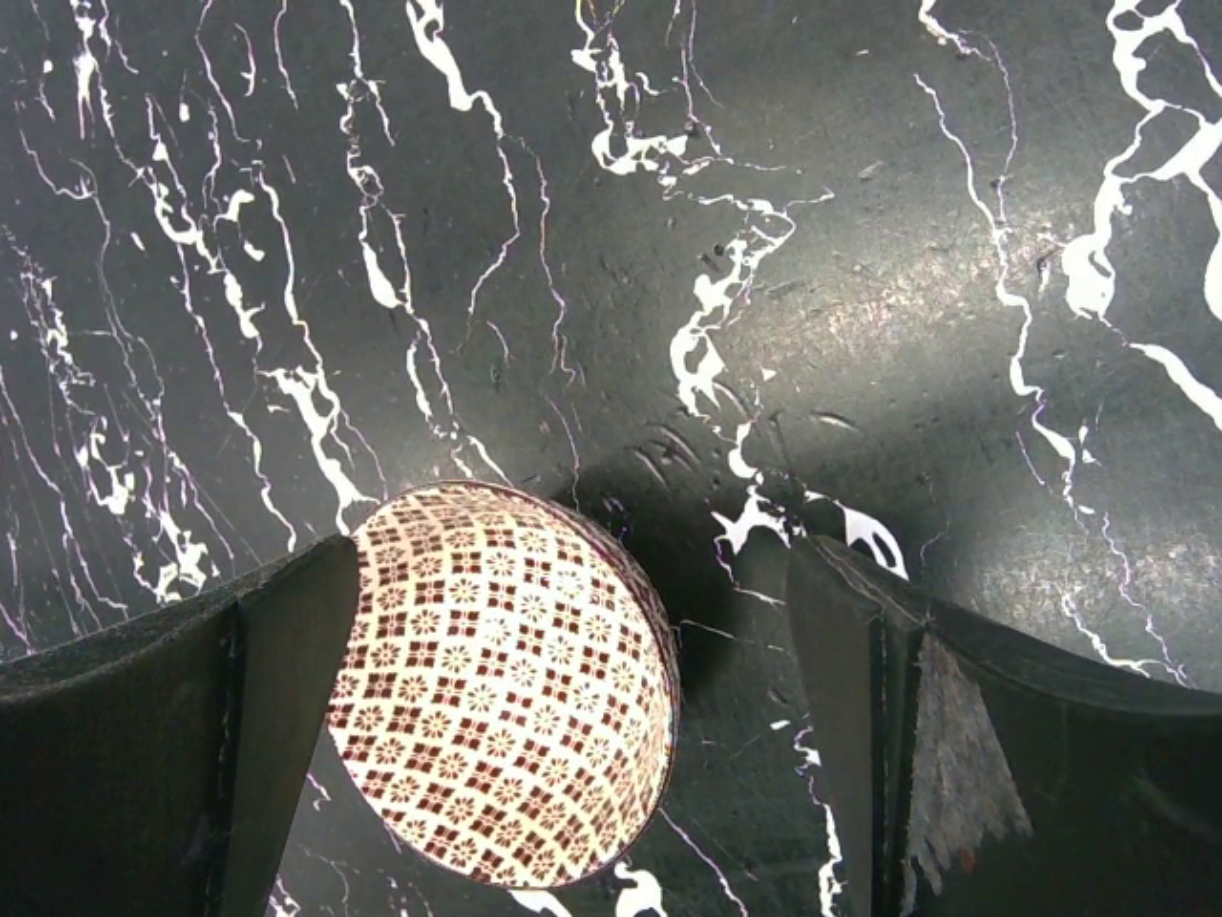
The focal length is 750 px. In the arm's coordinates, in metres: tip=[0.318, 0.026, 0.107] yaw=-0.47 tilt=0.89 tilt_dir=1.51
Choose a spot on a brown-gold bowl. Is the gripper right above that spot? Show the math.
Brown-gold bowl: pixel (506, 709)
Going straight down, the gripper lands at: (710, 496)
Gap right in the picture ≈ -0.065 m
Gap up in the picture ≈ -0.076 m
Picture right, in the arm's axes = (cos(yaw), sin(yaw)) = (cos(-0.47), sin(-0.47)) = (0.892, -0.453)
Picture up, in the arm's axes = (-sin(yaw), cos(yaw)) = (0.453, 0.892)
Move = gap right * picture right + gap up * picture up = -0.065 * (0.892, -0.453) + (-0.076) * (0.453, 0.892) = (-0.092, -0.038) m
New position = tip + move = (0.318, 0.026) + (-0.092, -0.038) = (0.226, -0.012) m
Length of the move = sqrt((-0.092)^2 + (-0.038)^2) = 0.100 m
Lined up (within 0.02 m)? 0.100 >= 0.02, so no
